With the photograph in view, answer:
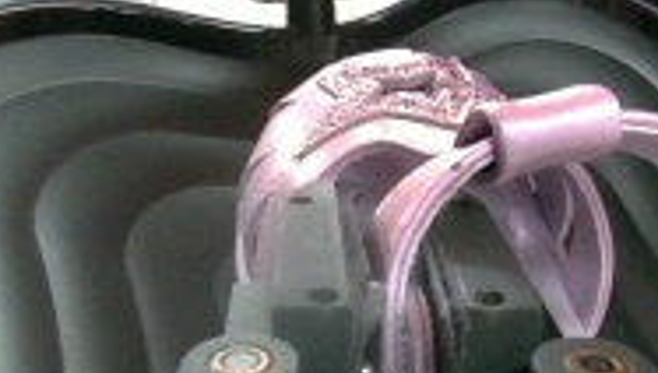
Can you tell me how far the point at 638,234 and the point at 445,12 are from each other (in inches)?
4.02

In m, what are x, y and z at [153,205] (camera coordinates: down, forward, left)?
(0.005, 0.201, 0.047)

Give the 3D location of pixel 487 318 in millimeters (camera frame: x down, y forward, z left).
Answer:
(14, 80, -16)

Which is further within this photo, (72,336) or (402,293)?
(72,336)

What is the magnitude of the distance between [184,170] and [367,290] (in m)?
0.130

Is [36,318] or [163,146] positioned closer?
[36,318]

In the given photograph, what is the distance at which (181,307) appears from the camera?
0.179 meters

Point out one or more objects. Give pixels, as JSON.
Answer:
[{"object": "lilac sandal", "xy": [540, 212]}]

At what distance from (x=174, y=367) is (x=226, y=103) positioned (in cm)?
9.2

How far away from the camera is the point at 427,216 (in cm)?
9.4

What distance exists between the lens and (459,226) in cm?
9.7

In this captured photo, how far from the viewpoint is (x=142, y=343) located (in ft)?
0.561

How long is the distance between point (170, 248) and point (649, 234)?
0.446 ft

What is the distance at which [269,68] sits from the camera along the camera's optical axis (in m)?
0.243

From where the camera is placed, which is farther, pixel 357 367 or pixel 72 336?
pixel 72 336

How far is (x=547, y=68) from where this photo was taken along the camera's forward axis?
0.264 meters

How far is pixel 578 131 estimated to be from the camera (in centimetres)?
10.1

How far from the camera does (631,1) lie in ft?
0.927
